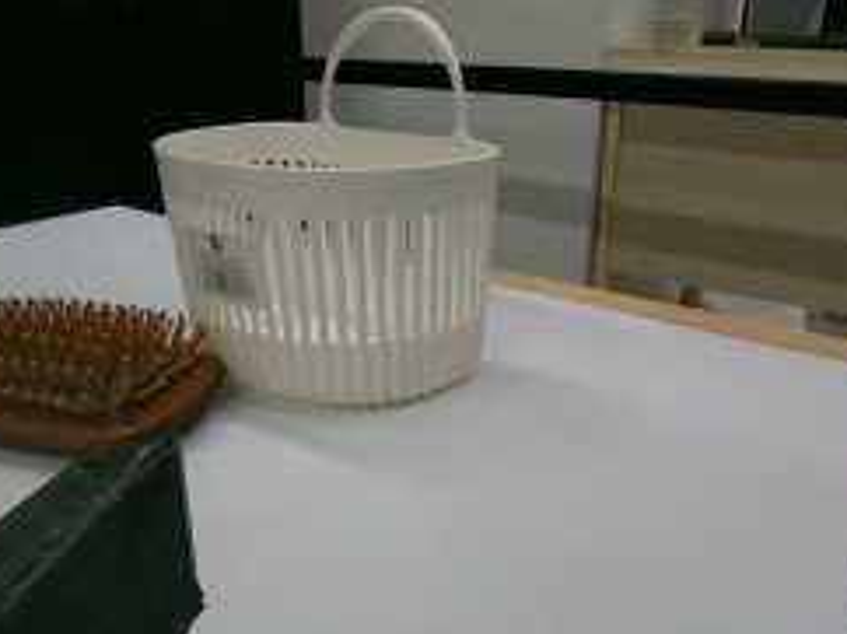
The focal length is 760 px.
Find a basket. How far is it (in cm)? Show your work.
Location: (327, 260)
Edge pixels: (175, 253), (496, 181)
Span in pixels = √((496 - 175)² + (253 - 181)²) = 329 px
Real span ≈ 14.0 cm
Depth = focal length × real span / span in pixels = 760 × 14.0 / 329 = 32.3 cm
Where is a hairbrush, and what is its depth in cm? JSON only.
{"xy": [47, 373], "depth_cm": 28.1}
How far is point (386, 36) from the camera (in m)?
1.57
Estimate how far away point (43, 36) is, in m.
1.35
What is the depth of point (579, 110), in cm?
143.5
